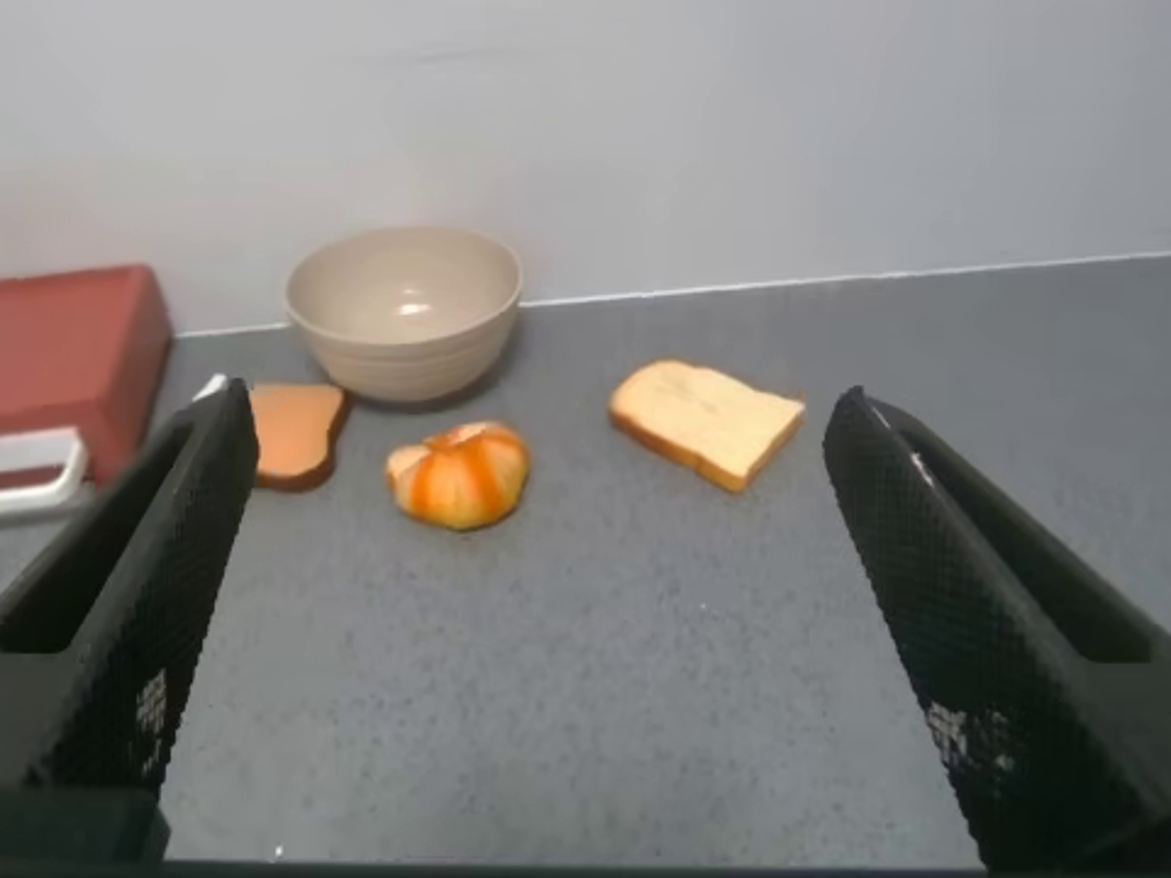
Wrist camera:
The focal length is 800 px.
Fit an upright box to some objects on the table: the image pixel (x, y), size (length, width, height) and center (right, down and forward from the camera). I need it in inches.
1. orange pumpkin bread: [469, 476]; [4.0, 2.4, 1.7]; [-3.5, 1.3, 22.1] in

